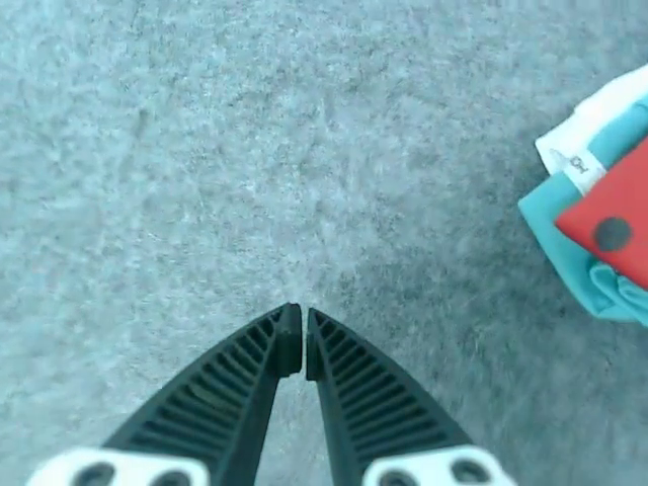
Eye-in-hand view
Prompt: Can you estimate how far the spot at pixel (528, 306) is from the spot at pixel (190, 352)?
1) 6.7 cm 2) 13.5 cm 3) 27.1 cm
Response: 2

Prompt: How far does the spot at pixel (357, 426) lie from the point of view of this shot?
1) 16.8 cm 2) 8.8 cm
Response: 2

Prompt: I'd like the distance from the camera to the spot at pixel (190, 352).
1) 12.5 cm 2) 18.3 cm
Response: 2

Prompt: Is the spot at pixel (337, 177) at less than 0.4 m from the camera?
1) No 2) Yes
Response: 2

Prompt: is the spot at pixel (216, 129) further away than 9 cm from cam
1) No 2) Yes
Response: 2

